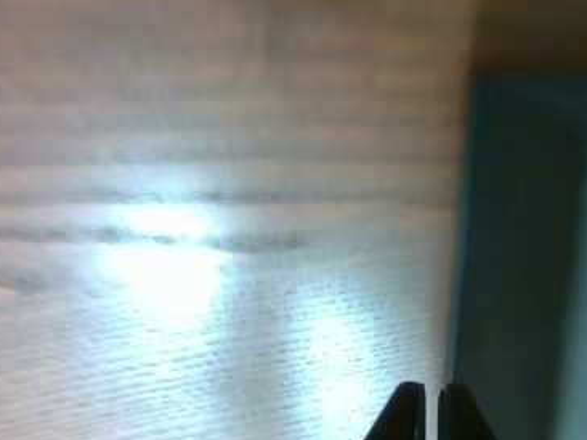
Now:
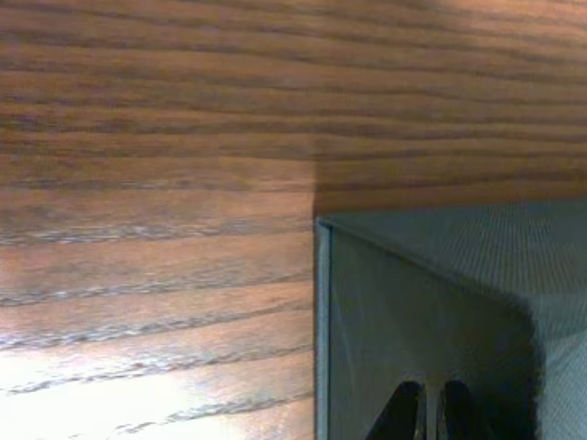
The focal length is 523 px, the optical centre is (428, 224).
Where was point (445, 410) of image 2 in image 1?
on the gripper
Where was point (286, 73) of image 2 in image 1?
out of view
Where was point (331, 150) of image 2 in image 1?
out of view
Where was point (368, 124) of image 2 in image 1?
out of view
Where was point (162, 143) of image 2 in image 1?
out of view
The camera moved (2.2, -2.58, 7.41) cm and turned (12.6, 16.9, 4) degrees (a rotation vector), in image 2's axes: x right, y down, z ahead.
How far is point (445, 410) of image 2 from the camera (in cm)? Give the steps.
In image 1: it moves with the camera, so can't triangulate
Depth: about 8.1 cm
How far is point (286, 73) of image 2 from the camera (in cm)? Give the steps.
In image 1: out of view, so can't triangulate
Depth: about 12.8 cm
